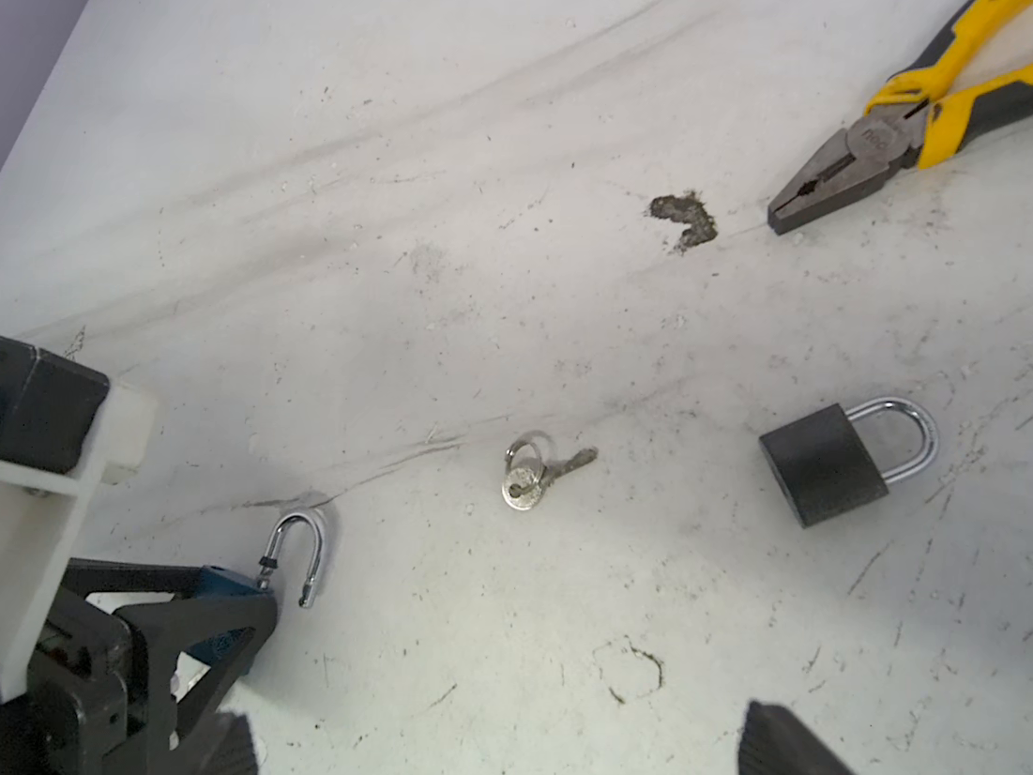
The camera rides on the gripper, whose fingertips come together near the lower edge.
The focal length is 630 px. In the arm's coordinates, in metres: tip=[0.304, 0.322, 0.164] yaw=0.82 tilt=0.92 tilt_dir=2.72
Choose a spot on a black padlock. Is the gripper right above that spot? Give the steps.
Black padlock: at (822, 462)
Where the gripper would land: (648, 689)
Offset right in the picture ≈ 0.067 m
Offset up in the picture ≈ 0.065 m
Picture right, in the arm's axes = (cos(yaw), sin(yaw)) = (cos(0.82), sin(0.82)) = (0.682, 0.731)
Picture up, in the arm's axes = (-sin(yaw), cos(yaw)) = (-0.731, 0.682)
Move = offset right · picture right + offset up · picture up = 0.067 · (0.682, 0.731) + 0.065 · (-0.731, 0.682) = (-0.002, 0.093) m
Goal = tip + move = (0.304, 0.322) + (-0.002, 0.093) = (0.302, 0.415) m
Length of the move = √((-0.002)² + 0.093²) = 0.093 m
Lined up (within 0.02 m)? 0.093 ≥ 0.02, so no
